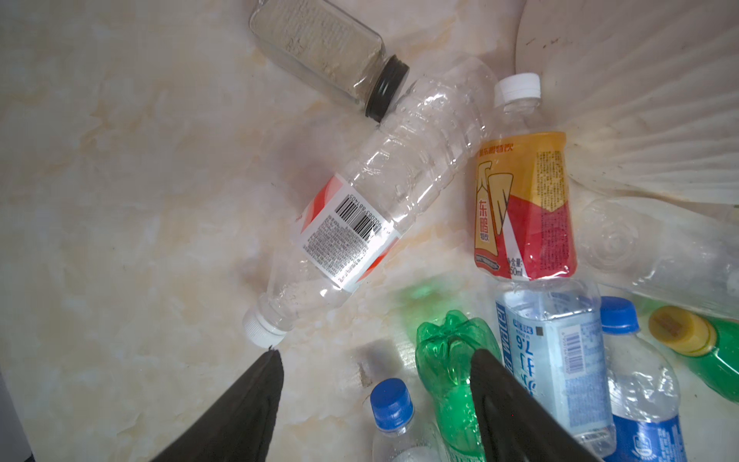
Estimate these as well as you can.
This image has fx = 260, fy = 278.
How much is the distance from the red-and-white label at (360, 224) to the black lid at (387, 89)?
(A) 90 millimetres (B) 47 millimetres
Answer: A
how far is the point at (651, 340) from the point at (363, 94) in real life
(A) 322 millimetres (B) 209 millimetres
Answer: A
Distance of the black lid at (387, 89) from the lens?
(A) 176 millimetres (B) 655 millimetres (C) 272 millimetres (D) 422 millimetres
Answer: A
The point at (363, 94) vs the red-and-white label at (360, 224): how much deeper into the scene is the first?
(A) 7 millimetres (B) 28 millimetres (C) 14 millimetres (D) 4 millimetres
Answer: B
